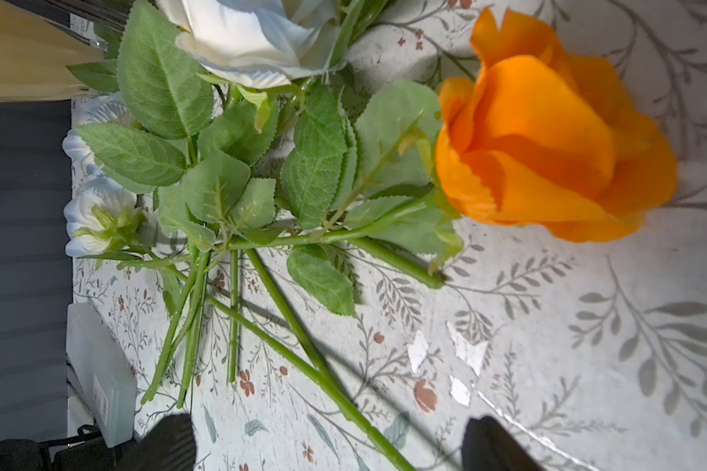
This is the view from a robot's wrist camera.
Given the gripper's current pointing direction, how far ahead of the fingertips is the stem at pixel [372, 433]? Answer: 2.7 inches.
Does the stem at pixel [372, 433] lie left or right of the jaws? Answer: Right.
